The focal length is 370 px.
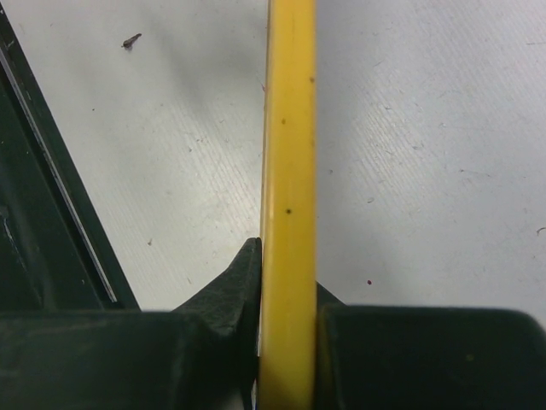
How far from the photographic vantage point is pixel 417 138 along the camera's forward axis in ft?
0.906

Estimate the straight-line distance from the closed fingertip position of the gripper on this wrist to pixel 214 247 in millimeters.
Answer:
174

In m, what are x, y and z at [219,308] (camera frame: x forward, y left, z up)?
(0.081, 0.012, -0.023)

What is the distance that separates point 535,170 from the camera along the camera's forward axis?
256mm

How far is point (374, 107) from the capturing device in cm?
28.5

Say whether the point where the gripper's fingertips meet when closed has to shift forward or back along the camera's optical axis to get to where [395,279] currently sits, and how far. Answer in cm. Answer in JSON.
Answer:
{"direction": "forward", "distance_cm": 12.9}

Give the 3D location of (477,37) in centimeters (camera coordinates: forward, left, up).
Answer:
(26.7, -14.9, 12.2)

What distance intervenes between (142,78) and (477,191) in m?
0.295

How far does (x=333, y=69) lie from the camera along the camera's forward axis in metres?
0.293

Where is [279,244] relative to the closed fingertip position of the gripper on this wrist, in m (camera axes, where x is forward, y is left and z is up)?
(-0.071, -0.005, 0.010)

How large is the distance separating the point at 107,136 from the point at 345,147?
0.219 metres

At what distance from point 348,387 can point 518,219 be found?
0.278 m

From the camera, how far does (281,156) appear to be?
8.4 cm

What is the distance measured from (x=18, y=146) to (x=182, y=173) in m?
0.186

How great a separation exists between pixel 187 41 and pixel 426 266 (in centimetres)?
27.3

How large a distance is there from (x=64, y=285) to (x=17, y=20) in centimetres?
27.6

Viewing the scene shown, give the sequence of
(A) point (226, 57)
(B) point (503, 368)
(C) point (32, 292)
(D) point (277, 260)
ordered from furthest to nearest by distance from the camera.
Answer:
(C) point (32, 292) > (A) point (226, 57) > (D) point (277, 260) > (B) point (503, 368)

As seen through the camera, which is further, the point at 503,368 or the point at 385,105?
the point at 385,105

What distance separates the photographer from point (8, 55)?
37.8 cm

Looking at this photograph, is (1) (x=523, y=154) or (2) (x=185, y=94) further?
(2) (x=185, y=94)

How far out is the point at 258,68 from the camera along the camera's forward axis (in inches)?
12.15

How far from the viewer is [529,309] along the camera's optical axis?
0.256 metres

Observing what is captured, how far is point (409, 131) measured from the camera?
27.8 centimetres

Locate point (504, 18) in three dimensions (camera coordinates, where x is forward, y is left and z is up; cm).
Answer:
(26.3, -16.6, 13.4)

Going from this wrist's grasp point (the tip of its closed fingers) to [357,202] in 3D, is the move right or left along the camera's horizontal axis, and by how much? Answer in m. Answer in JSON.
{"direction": "right", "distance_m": 0.069}

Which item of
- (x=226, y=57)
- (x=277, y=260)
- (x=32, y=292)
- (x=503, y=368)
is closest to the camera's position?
(x=503, y=368)

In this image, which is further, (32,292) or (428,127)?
(32,292)
